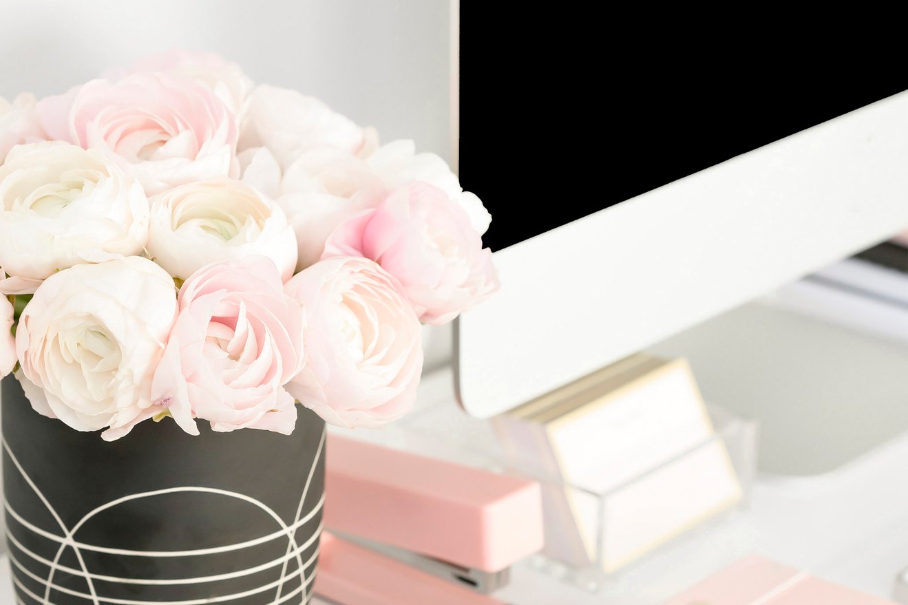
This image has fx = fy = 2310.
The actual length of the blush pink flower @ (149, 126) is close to 71 millimetres.
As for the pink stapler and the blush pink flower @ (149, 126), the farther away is the pink stapler.
